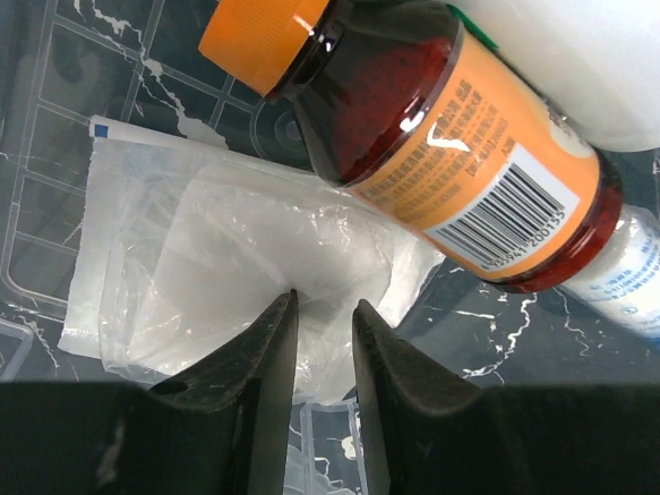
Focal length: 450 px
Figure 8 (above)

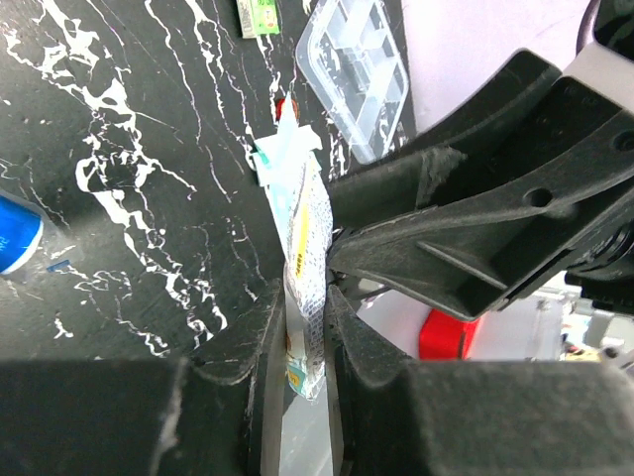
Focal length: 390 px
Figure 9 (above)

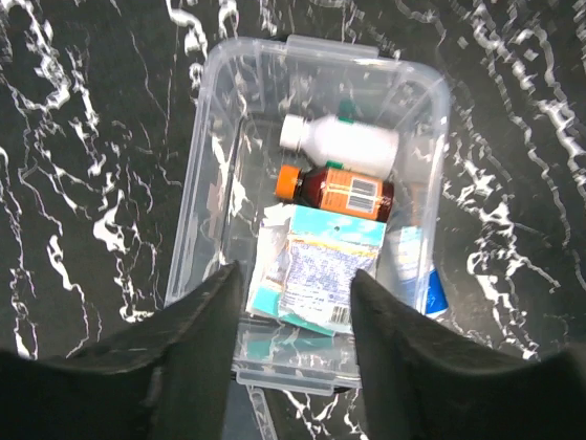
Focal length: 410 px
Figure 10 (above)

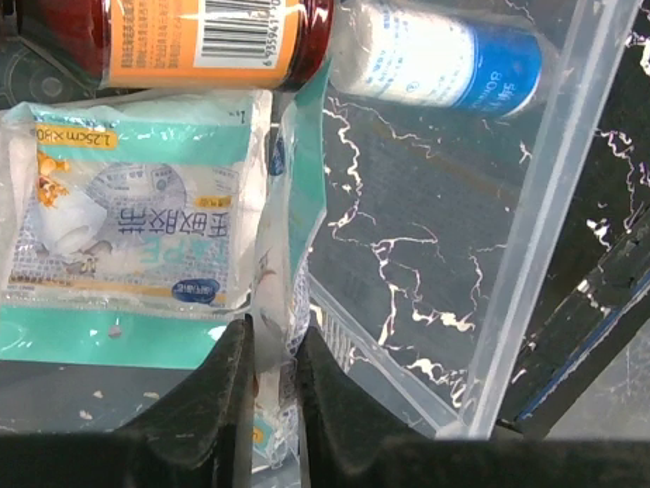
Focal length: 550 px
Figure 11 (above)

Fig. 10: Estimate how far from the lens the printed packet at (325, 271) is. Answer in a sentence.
It's 340 mm away.
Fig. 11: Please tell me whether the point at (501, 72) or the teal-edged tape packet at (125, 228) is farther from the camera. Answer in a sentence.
The point at (501, 72) sits farther back.
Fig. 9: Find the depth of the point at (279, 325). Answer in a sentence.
Its depth is about 102 mm.
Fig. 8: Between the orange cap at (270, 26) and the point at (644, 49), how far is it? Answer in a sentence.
It's about 70 mm.
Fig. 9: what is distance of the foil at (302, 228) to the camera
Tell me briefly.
Maybe 123 mm.
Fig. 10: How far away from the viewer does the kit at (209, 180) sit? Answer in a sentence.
The kit at (209, 180) sits about 294 mm away.
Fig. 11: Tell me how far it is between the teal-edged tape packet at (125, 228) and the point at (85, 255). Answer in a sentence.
That's roughly 16 mm.
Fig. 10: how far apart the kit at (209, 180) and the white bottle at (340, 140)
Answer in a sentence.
I get 119 mm.
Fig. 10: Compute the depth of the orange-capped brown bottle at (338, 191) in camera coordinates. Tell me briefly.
About 342 mm.
